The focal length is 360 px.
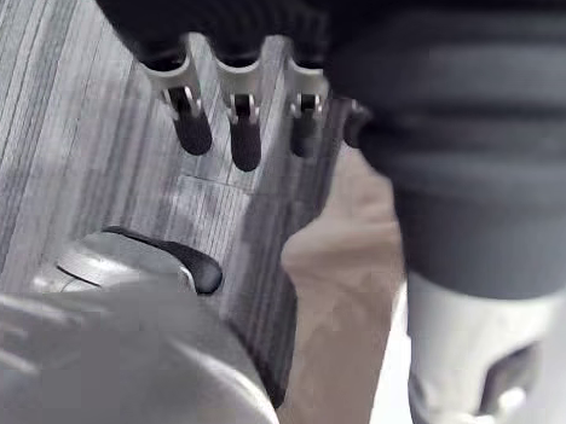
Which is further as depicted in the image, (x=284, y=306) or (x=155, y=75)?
(x=284, y=306)

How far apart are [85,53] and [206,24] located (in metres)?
0.613

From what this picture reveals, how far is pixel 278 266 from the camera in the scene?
0.600 m

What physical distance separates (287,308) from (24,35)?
59.0 centimetres

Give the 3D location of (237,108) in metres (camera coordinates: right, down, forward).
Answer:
(-0.020, -0.045, 0.159)

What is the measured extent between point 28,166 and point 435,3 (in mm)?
635

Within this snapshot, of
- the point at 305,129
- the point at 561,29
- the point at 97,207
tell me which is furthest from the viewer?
the point at 97,207

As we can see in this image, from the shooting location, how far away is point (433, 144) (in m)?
0.056

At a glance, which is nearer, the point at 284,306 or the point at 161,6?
the point at 161,6

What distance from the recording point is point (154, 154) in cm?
57.9

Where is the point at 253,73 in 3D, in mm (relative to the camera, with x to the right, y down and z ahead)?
(-11, -53, 140)

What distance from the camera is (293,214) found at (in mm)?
616

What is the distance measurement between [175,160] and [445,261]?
564 millimetres

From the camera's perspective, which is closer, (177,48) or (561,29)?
(561,29)

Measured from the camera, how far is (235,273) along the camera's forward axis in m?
0.585

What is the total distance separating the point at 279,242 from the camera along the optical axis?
0.605m

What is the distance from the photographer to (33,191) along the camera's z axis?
0.539 m

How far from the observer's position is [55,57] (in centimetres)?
56.6

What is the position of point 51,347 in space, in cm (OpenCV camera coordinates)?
(-11.3, 6.6, 18.1)

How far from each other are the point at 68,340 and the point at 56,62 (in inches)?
21.04

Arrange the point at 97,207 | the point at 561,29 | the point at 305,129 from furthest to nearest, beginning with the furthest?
the point at 97,207, the point at 305,129, the point at 561,29

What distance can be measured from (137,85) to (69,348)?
1.637ft

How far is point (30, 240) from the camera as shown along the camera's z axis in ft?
1.741
